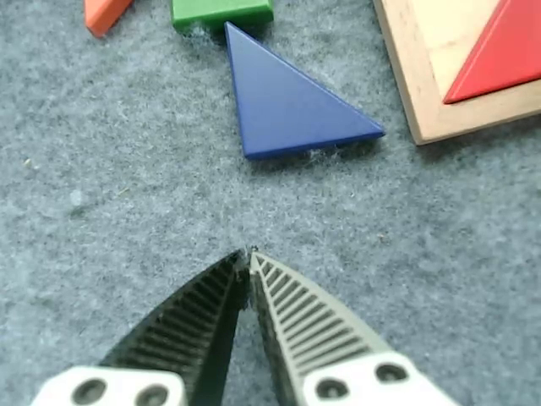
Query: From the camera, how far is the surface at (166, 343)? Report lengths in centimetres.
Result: 8.8 cm
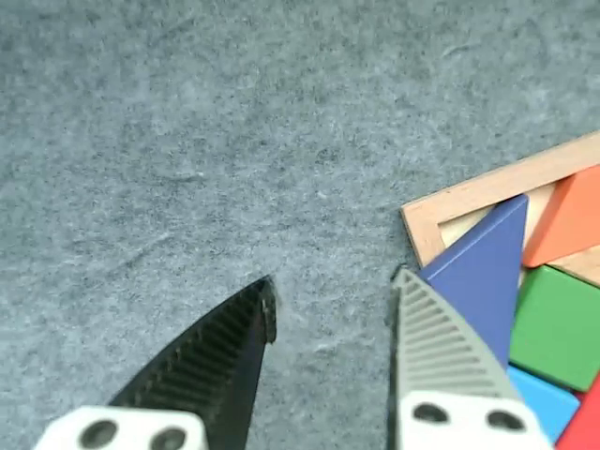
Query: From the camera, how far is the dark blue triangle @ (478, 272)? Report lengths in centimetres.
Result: 14.0 cm
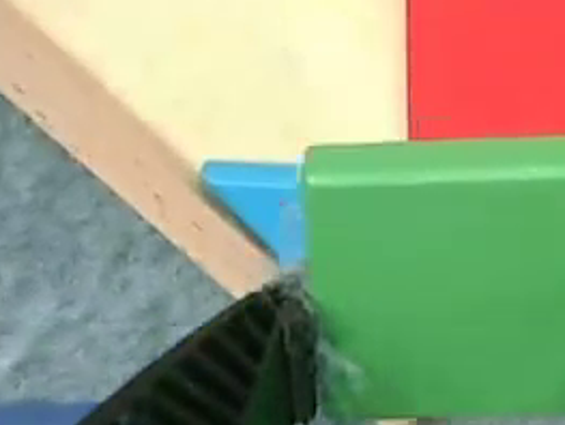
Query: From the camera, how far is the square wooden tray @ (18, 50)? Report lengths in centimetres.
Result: 16.0 cm
